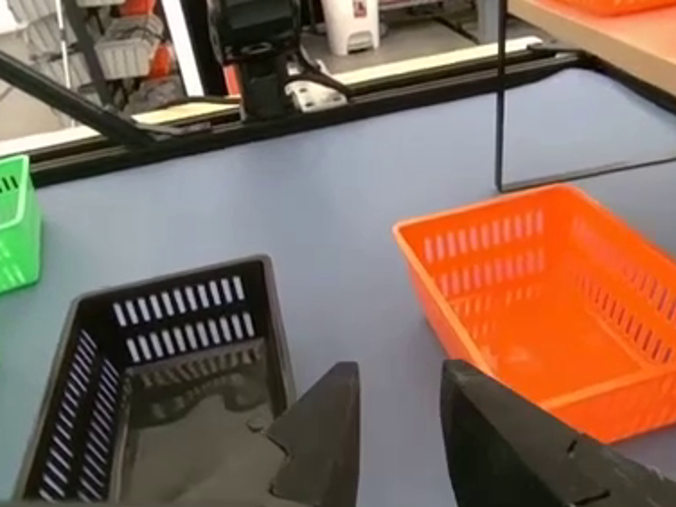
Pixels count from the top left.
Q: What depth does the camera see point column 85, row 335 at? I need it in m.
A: 0.295 meters
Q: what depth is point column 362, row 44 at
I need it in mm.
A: 3454 millimeters
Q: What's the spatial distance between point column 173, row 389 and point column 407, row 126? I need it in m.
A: 0.358 meters
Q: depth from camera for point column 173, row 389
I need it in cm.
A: 30.9 centimeters
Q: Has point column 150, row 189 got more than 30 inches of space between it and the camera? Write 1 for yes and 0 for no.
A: 0
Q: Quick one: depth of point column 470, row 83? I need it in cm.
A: 60.8 centimeters
